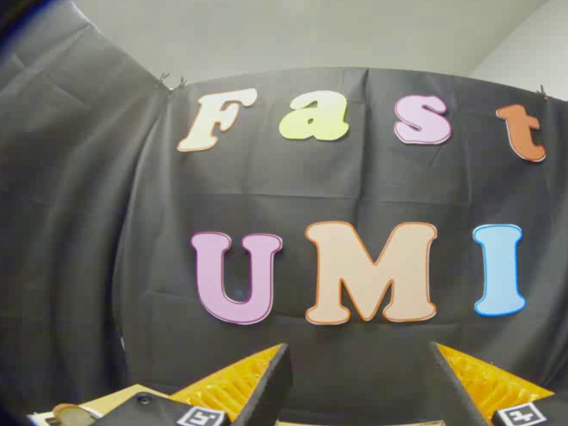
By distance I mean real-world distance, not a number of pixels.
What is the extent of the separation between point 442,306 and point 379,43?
7.479 ft

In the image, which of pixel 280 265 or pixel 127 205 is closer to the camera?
pixel 280 265

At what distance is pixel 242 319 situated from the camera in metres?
0.732

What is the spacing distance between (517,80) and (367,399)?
85.55 inches

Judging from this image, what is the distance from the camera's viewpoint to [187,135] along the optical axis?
97.3 centimetres

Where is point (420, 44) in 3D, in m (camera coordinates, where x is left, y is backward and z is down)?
(-0.960, -1.731, -1.664)

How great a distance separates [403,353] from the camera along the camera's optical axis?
0.588 metres

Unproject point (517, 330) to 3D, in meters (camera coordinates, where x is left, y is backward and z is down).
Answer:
(-0.625, -0.511, 0.375)

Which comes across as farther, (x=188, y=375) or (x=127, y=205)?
(x=127, y=205)

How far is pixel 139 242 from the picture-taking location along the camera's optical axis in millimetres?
895

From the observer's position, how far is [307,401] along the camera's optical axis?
2.004 feet

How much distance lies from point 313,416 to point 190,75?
9.478 ft

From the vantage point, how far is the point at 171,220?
0.875 metres

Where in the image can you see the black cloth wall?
(50,262)

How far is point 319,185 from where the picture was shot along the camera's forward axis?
30.49 inches

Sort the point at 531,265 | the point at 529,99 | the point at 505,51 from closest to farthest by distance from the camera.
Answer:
the point at 531,265, the point at 529,99, the point at 505,51

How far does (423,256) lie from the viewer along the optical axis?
63.8 cm

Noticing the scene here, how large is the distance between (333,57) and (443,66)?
977 millimetres
